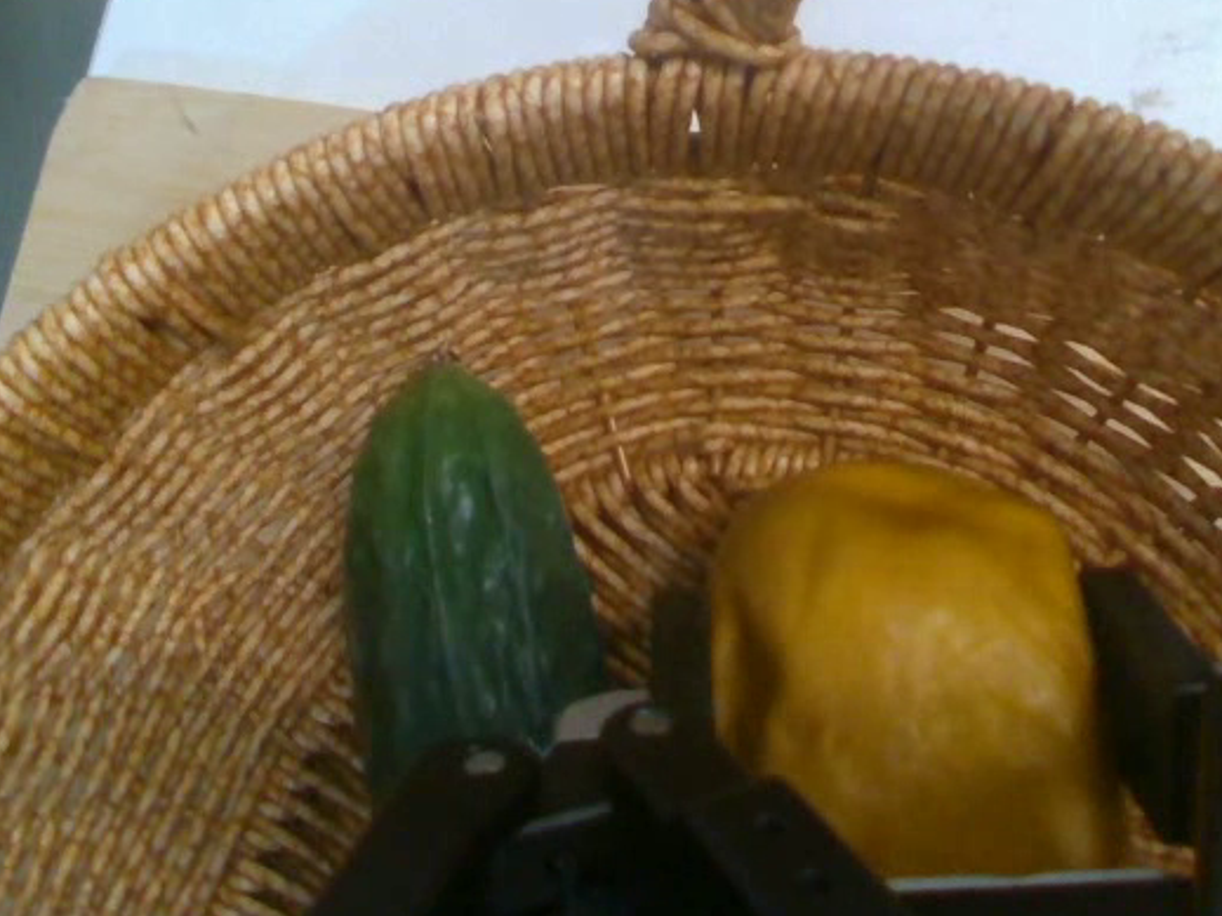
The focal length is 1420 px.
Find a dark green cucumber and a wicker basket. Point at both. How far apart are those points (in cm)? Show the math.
Dark green cucumber: pixel (472, 615), depth ≈ 20.4 cm
Wicker basket: pixel (1004, 281), depth ≈ 20.6 cm
Difference in the image plane ≈ 9.1 cm
Depth difference = 20.6 - 20.4 = 0.2 cm
Total distance = sqrt(difference in the image plane^2 + depth difference^2) = sqrt(9.1^2 + 0.2^2) = 9.1 cm
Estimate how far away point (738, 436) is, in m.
0.238
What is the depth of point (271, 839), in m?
0.240
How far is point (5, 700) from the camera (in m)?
0.216
